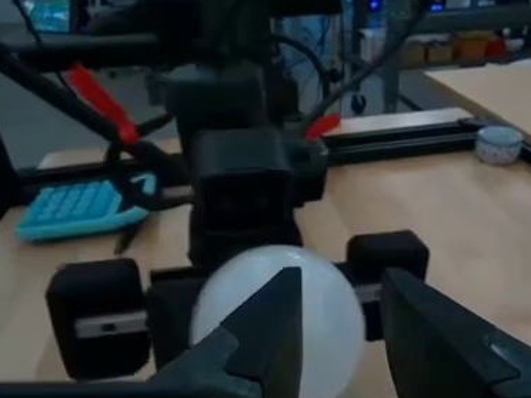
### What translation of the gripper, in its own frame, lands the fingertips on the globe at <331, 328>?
left by 2 millimetres, down by 28 millimetres and forward by 25 millimetres

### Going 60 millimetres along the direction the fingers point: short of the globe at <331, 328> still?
no

